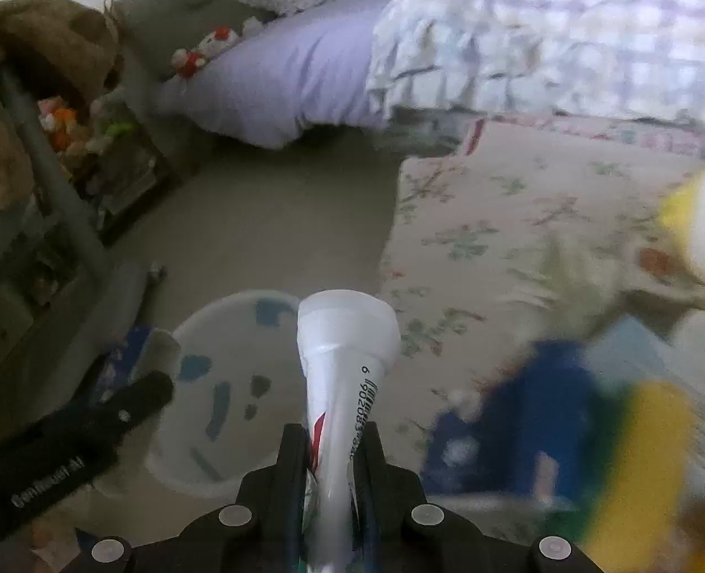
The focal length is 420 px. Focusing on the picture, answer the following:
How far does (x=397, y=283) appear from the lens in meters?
0.30

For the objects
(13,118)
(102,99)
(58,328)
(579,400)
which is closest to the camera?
(579,400)

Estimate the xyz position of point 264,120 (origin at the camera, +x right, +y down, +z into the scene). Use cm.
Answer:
(-22.2, -43.8, 101.3)

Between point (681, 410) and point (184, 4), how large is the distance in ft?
5.98

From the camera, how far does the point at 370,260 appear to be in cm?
81.6

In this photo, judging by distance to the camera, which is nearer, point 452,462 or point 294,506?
point 294,506

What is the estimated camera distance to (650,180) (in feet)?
0.88

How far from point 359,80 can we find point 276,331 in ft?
1.61

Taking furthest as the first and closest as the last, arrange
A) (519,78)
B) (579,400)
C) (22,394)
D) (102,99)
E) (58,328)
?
(102,99) > (58,328) > (22,394) > (519,78) > (579,400)

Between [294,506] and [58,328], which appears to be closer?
[294,506]

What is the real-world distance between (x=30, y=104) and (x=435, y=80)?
3.050ft

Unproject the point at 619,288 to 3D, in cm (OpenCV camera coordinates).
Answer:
(14.3, -0.2, 19.1)

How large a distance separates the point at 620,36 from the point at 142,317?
1.12m

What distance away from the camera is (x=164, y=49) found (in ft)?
4.21

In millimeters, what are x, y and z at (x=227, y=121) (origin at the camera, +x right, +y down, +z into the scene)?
(-371, -508, 1162)

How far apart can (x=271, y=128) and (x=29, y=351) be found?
970 millimetres

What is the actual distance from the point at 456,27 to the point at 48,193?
0.96 meters

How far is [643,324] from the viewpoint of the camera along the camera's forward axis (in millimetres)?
174

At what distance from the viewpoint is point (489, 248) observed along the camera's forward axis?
0.937ft

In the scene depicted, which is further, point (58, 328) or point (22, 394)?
point (58, 328)

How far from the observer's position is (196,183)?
1509mm

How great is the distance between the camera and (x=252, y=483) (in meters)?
0.07

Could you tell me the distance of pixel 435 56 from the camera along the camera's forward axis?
1.361ft
